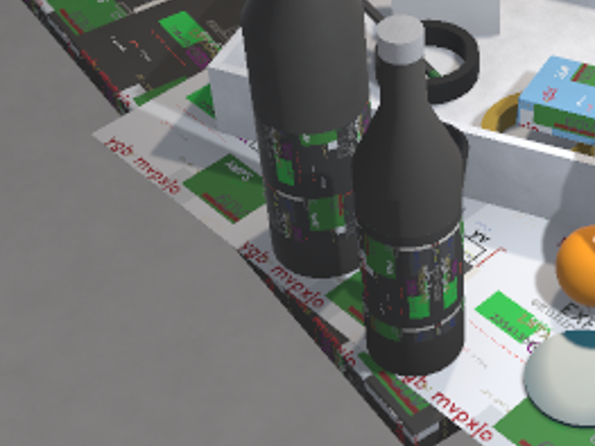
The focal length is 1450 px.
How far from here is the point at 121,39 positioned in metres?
1.425

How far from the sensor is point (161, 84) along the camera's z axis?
1.372 metres

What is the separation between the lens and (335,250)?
116.1 cm

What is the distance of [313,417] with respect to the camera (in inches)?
75.25

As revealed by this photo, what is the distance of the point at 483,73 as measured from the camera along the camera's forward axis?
1341 millimetres

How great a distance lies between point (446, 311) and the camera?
1.062 metres
